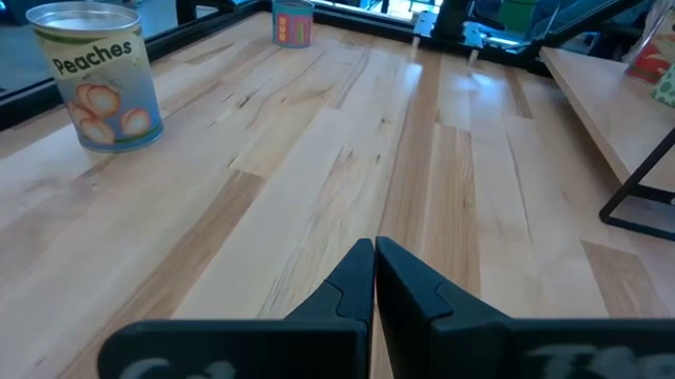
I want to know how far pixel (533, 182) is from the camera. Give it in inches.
13.5 inches
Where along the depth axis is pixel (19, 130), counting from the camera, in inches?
11.5 inches
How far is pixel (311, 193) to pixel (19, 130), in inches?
10.2 inches
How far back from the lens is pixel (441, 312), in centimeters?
6.1 centimeters
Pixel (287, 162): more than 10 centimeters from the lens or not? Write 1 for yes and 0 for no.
1
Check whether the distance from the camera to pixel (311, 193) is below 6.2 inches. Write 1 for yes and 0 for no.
0
